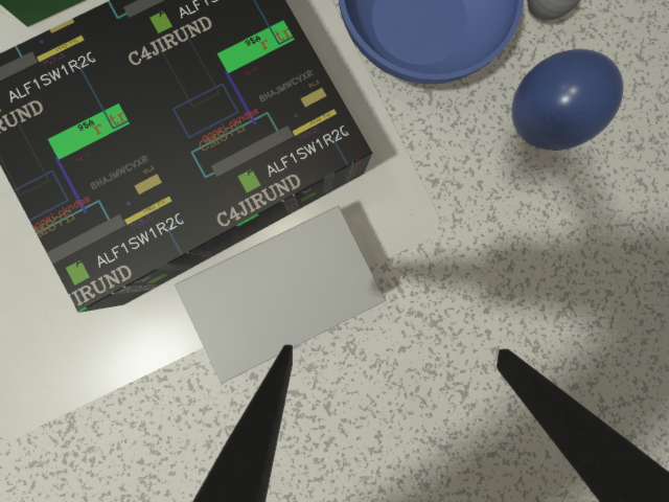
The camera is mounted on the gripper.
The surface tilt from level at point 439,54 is 2°.
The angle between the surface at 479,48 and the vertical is 50°.
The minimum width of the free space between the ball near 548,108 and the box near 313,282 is 5.8 inches.
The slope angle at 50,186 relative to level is 0°.
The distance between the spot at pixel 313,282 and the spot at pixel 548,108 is 7.7 inches.
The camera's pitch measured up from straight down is 4°.
